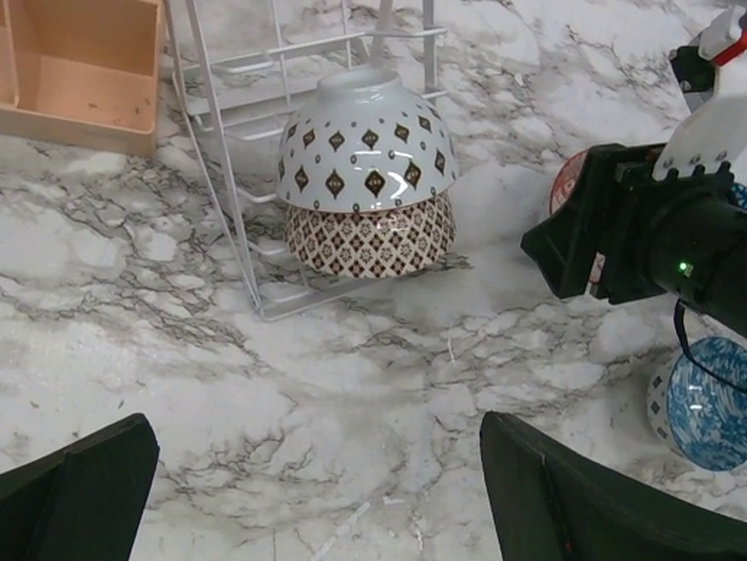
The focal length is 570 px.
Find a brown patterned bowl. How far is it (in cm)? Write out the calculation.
Position in the image: (399, 242)
Endpoints: (290, 247), (454, 231)
Size in pixels = sqrt((454 - 290)^2 + (247 - 231)^2) = 165 px
True size: about 10.4 cm
Distance from the camera = focal length * true size / size in pixels = 570 * 10.4 / 165 = 35.9 cm
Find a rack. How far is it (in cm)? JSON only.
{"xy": [279, 278], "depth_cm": 44.0}
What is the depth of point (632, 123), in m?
0.554
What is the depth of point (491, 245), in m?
0.499
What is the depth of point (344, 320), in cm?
45.4
